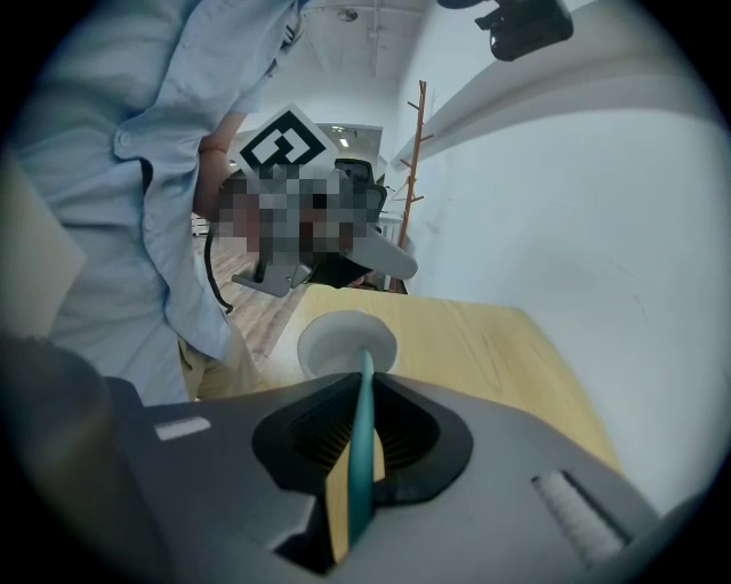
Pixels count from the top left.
camera range to point (471, 197) ... 26.5 inches
camera range to point (280, 292) ... 6.0 inches
camera range to point (398, 135) ... 71.8 inches
camera range to point (425, 359) ... 10.2 inches
camera range to point (501, 330) ... 13.0 inches
camera range to point (249, 170) ... 3.7 inches
distance between point (471, 197) and point (425, 359) ... 30.9 inches
